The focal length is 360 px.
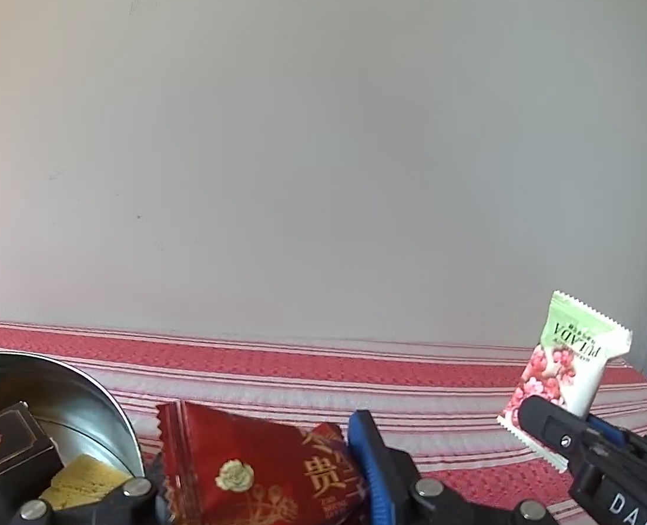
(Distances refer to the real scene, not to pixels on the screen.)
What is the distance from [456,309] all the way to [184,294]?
1.086 ft

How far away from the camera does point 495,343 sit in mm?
460

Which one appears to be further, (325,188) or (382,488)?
(325,188)

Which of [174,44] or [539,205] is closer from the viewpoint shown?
[174,44]

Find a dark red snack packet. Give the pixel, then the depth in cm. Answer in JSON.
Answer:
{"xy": [252, 502], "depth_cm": 6.5}

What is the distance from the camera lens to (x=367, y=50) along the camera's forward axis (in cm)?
33.9

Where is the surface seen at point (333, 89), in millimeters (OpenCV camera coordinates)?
(15, -182, 347)

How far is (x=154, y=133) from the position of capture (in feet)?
1.09

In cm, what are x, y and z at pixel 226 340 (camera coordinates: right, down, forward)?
(-10.8, 8.6, 38.4)

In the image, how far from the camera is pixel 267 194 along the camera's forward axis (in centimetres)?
36.7

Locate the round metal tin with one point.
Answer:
(105, 397)

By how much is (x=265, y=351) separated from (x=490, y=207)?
1.033ft

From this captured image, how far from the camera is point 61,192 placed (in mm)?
326

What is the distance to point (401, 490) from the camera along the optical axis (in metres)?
0.07

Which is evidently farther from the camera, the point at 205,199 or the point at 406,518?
the point at 205,199

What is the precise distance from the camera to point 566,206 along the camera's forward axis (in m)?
0.42

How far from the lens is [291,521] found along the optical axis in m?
0.07

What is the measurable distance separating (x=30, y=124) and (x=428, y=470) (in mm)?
531

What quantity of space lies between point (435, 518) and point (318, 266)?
33.9 cm
